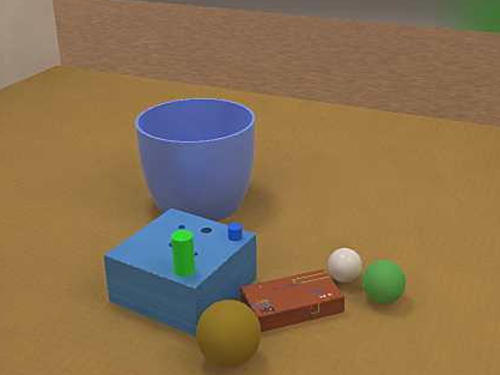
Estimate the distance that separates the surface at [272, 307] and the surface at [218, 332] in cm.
9
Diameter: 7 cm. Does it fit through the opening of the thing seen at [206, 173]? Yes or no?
yes
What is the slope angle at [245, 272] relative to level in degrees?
90
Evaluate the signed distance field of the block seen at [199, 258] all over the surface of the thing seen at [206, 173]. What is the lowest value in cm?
4
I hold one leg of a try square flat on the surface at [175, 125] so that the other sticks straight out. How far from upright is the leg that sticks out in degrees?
88
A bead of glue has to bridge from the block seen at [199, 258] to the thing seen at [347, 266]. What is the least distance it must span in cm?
7
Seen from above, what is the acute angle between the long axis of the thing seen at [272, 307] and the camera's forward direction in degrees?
72
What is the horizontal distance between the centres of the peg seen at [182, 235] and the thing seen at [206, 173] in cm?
23
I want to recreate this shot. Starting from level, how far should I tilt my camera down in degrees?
27
